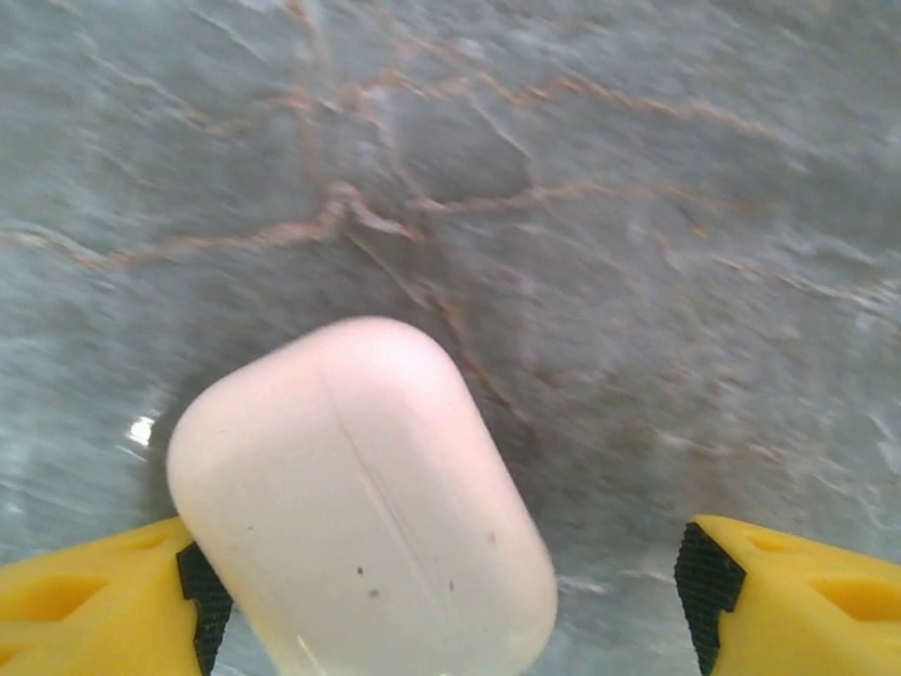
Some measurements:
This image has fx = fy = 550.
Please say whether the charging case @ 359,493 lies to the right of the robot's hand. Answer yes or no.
no
